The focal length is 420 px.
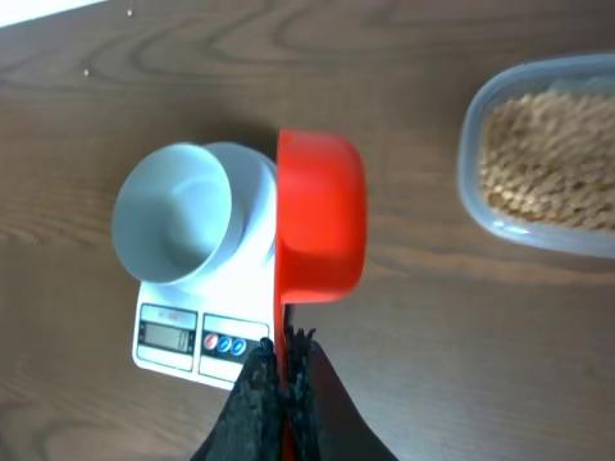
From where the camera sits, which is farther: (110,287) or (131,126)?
(131,126)

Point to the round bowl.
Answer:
[169, 210]

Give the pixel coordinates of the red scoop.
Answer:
[319, 210]

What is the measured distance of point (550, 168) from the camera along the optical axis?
0.275 metres

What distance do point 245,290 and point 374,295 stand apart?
4.34 inches

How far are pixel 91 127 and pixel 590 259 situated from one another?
0.539 m

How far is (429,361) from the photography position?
32.3cm

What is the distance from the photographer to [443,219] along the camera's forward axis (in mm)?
343

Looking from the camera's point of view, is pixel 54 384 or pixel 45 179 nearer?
pixel 54 384

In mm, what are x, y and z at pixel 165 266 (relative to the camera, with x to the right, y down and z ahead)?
(-125, 32, 359)

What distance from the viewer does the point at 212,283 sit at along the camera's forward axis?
1.177 feet

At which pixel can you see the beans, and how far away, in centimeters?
[586,153], 27.1 centimeters

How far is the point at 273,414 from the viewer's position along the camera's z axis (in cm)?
7.0

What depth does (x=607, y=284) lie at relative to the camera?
0.980ft

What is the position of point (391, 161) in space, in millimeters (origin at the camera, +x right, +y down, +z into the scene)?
(72, -60, 369)

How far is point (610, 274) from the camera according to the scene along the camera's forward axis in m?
0.299

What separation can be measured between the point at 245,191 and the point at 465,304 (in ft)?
0.658

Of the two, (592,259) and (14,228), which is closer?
(592,259)

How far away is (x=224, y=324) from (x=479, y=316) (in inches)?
8.14

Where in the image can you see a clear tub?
(470, 145)

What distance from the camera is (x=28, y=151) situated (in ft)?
1.784
